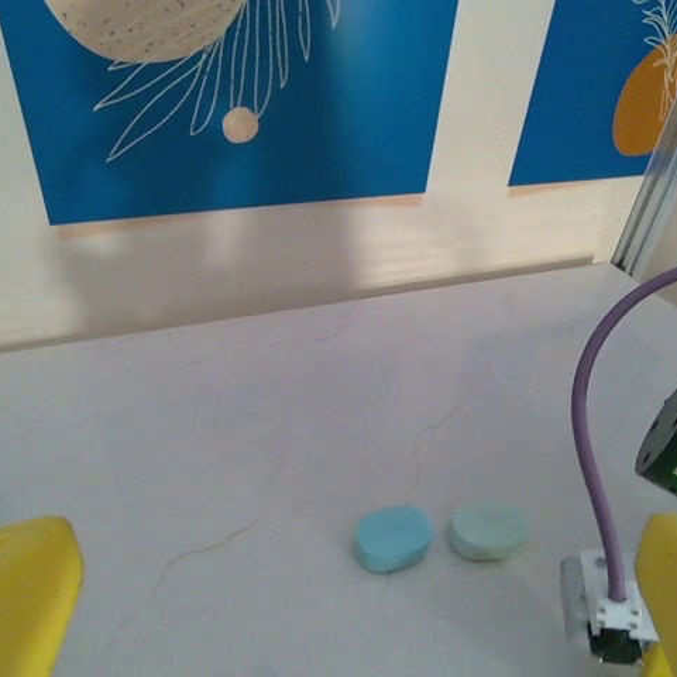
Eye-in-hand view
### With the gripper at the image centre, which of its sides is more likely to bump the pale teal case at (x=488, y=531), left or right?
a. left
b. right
b

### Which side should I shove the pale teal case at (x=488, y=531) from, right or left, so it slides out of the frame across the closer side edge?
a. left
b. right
a

